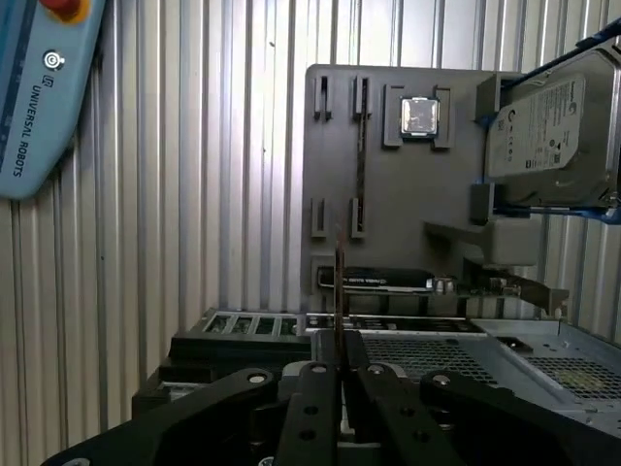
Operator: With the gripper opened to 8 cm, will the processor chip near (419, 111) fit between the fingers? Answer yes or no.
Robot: Yes
